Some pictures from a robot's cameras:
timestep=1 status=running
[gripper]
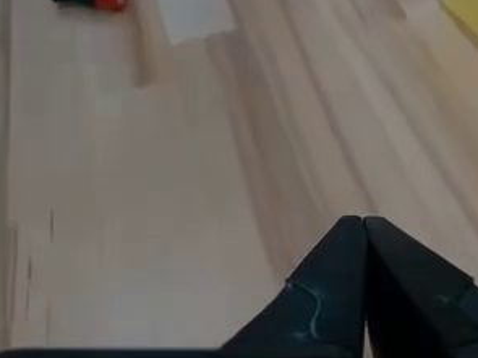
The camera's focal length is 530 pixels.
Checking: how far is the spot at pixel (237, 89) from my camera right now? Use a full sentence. The spot at pixel (237, 89) sits 11.2 in from the camera.
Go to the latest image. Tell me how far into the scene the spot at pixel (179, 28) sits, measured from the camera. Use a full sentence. From where the picture was taken, the spot at pixel (179, 28) is about 12.6 in away.
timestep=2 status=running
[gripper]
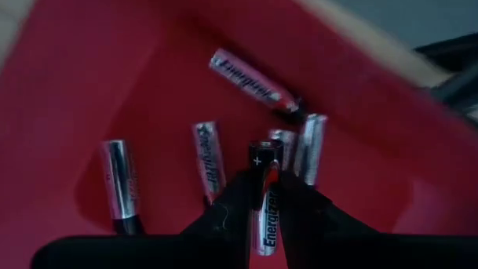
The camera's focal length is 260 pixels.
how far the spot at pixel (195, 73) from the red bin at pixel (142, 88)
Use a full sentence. In the real scene, the spot at pixel (195, 73) and the red bin at pixel (142, 88) are separated by 1.0 in, point to point.
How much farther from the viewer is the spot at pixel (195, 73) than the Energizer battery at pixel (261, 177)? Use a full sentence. The spot at pixel (195, 73) sits deeper in the scene than the Energizer battery at pixel (261, 177), by 1.1 in.
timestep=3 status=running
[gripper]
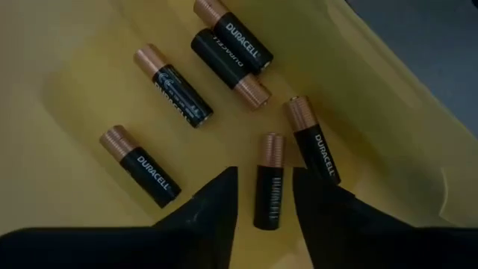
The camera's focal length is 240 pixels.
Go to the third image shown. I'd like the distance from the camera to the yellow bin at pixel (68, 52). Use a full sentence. The camera is separated from the yellow bin at pixel (68, 52) by 5.2 in.
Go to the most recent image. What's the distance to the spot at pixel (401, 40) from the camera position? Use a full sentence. The distance from the camera to the spot at pixel (401, 40) comes out to 5.1 in.
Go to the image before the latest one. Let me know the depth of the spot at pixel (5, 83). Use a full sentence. The spot at pixel (5, 83) lies at roughly 4.6 in from the camera.
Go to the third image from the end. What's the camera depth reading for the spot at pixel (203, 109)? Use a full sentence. In camera coordinates, the spot at pixel (203, 109) has a depth of 11.1 in.
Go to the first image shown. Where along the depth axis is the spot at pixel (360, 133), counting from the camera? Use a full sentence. The camera is separated from the spot at pixel (360, 133) by 10.0 in.
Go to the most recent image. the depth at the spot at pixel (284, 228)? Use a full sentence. The distance between the lens and the spot at pixel (284, 228) is 5.2 in.
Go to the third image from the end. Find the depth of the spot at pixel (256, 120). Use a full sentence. The spot at pixel (256, 120) lies at roughly 10.7 in from the camera.
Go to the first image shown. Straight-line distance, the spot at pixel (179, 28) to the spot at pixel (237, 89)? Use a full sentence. The actual distance between the spot at pixel (179, 28) and the spot at pixel (237, 89) is close to 2.6 in.
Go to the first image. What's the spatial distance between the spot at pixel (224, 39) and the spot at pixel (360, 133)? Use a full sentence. In the real scene, the spot at pixel (224, 39) and the spot at pixel (360, 133) are separated by 4.1 in, point to point.
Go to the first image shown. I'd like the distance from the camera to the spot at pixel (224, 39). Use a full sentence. The spot at pixel (224, 39) appears at a camera distance of 12.1 in.
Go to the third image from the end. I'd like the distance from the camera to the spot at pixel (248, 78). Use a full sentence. From the lens, the spot at pixel (248, 78) is about 11.3 in away.
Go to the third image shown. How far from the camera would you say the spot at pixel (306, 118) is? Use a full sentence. From the lens, the spot at pixel (306, 118) is about 4.7 in away.
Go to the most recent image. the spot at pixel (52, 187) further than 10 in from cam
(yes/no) No.
